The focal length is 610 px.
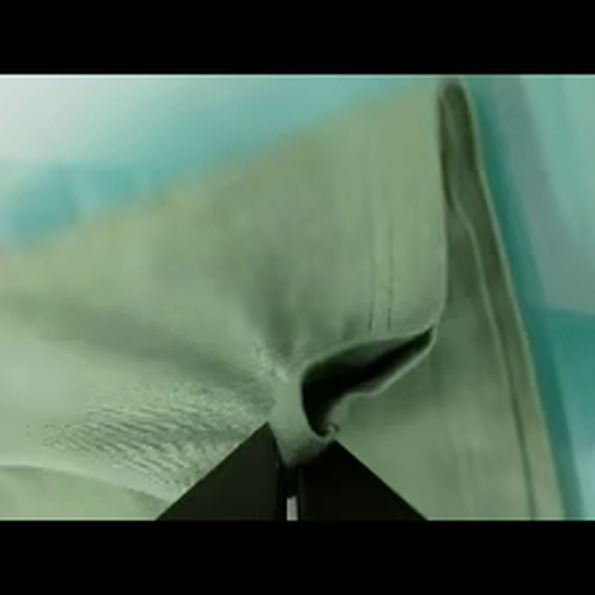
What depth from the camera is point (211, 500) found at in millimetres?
134

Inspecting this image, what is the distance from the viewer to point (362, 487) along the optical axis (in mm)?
140

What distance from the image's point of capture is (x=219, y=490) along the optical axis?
5.49 inches

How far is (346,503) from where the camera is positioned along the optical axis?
13.2 centimetres

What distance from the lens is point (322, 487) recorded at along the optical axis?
14.1 centimetres
